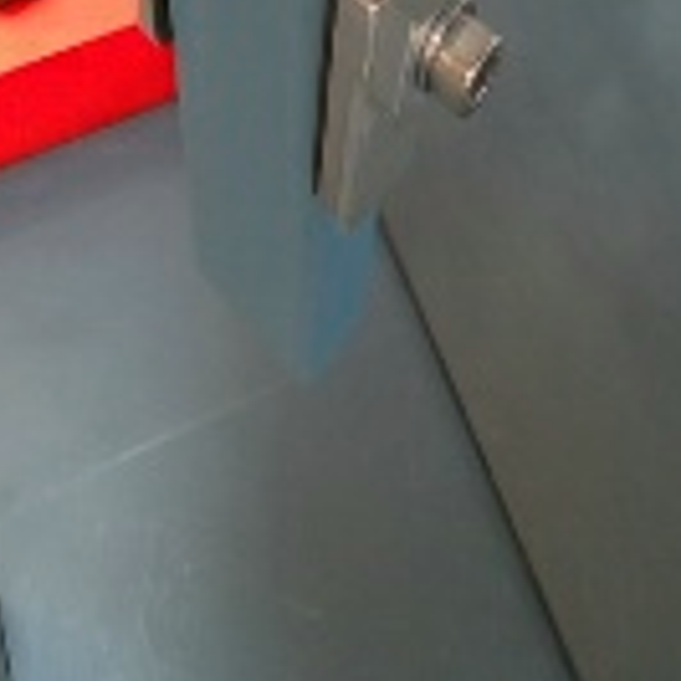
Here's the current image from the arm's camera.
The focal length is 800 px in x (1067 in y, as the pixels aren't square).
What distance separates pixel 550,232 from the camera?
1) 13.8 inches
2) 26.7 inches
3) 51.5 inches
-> 1)
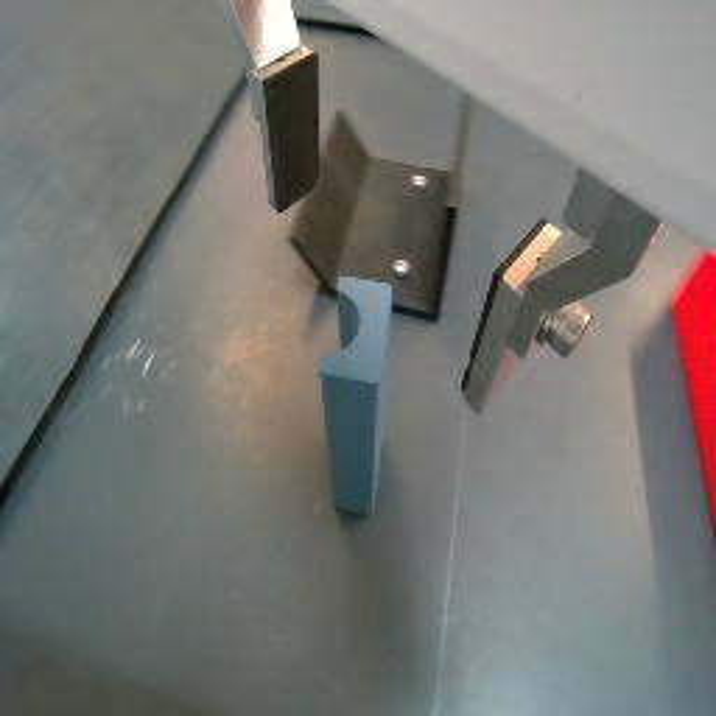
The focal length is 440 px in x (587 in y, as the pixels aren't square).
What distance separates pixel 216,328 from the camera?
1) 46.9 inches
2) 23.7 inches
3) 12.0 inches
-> 3)
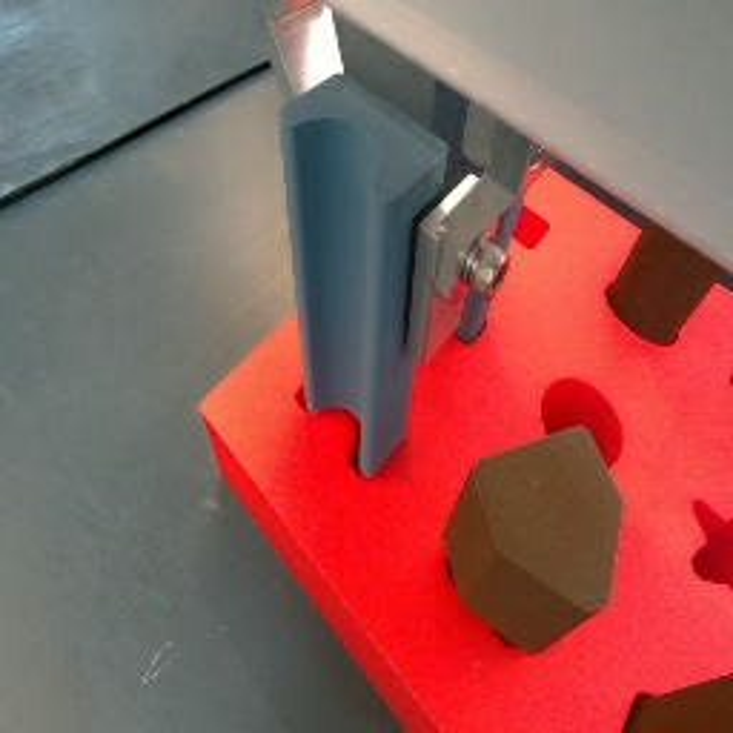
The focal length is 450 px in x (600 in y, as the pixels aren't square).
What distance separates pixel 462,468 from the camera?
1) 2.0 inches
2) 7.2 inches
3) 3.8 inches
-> 2)
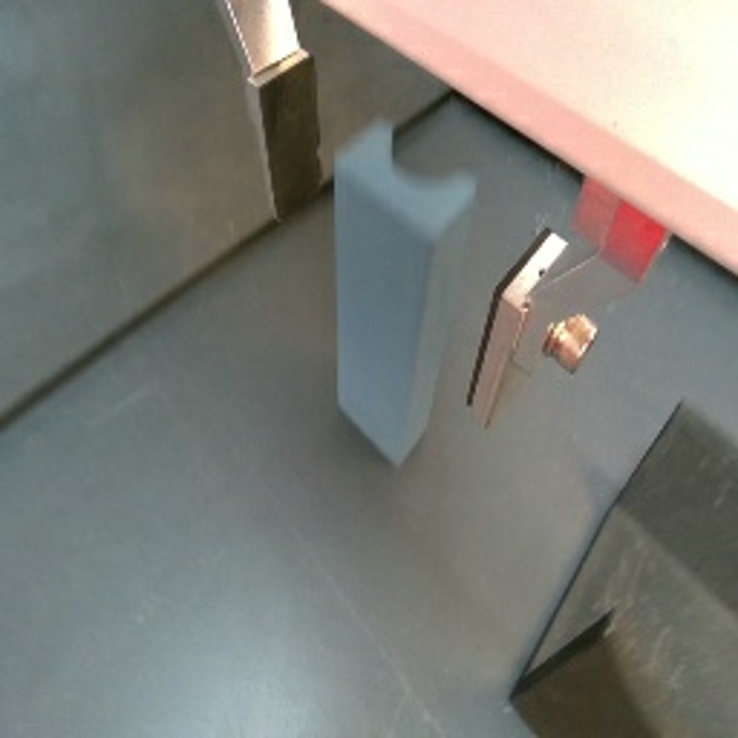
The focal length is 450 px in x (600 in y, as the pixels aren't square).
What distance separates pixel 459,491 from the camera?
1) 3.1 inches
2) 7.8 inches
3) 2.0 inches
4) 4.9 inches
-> 2)
